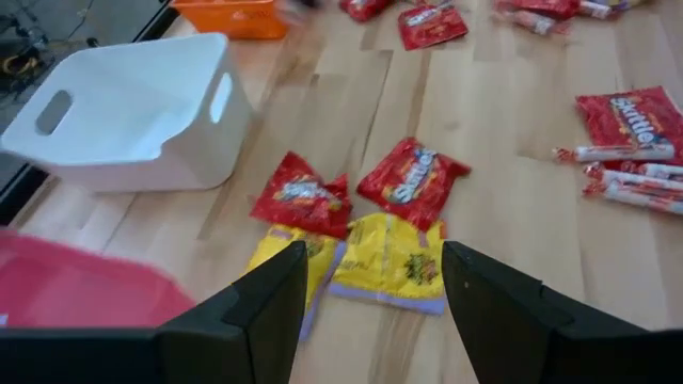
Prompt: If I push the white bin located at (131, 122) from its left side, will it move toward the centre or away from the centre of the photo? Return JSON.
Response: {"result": "toward the centre"}

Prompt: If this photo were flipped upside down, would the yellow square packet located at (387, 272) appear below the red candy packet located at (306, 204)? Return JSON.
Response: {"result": "no"}

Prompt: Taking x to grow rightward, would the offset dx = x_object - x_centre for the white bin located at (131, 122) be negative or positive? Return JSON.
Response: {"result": "negative"}

